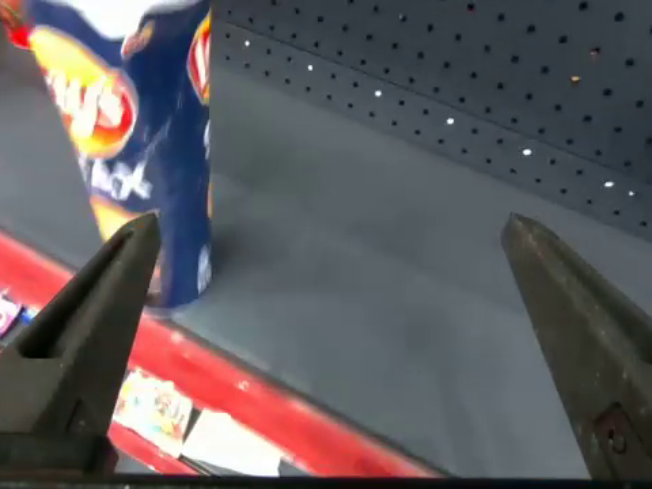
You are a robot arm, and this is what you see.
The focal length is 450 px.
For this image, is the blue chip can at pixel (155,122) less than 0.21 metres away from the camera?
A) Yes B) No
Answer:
A)
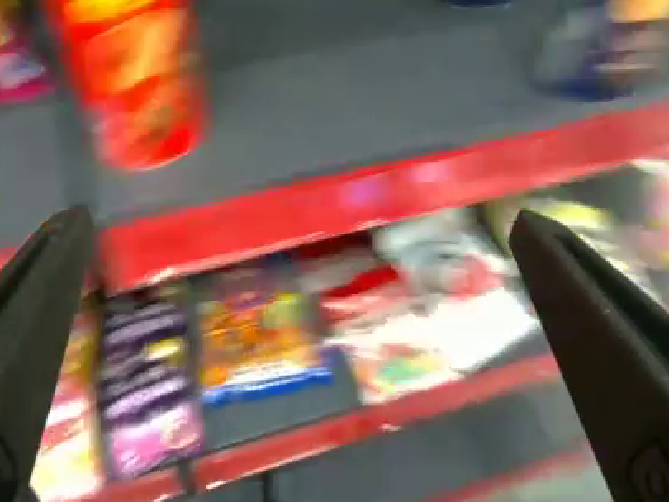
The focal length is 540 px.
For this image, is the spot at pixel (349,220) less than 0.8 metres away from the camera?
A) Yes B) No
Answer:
A)
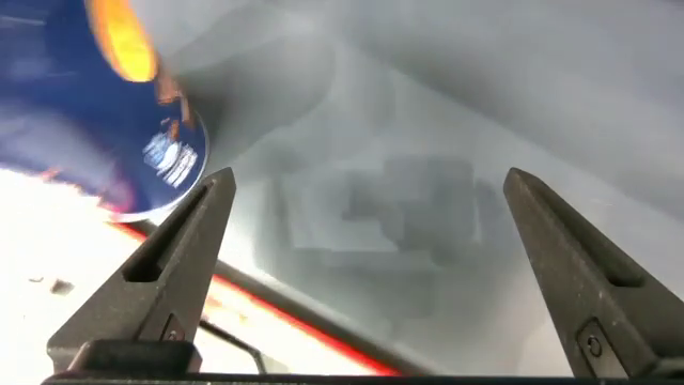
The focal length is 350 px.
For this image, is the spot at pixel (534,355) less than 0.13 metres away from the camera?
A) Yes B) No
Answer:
B)
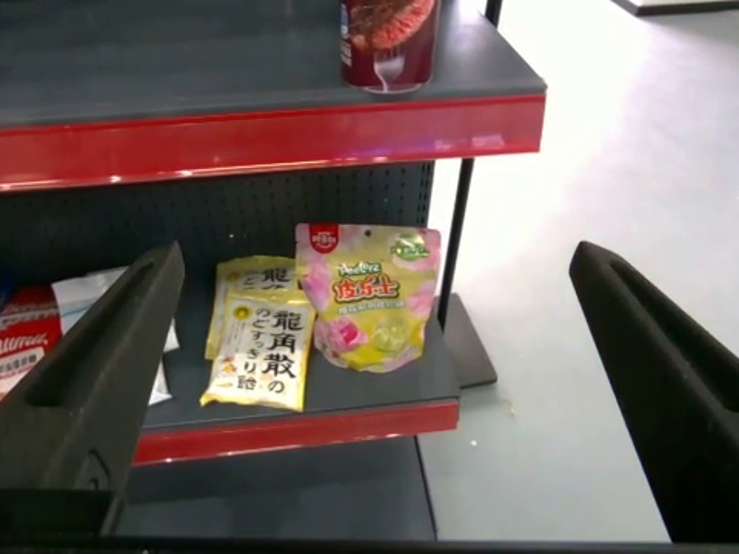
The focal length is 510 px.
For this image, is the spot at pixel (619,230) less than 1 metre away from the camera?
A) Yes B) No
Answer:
B)
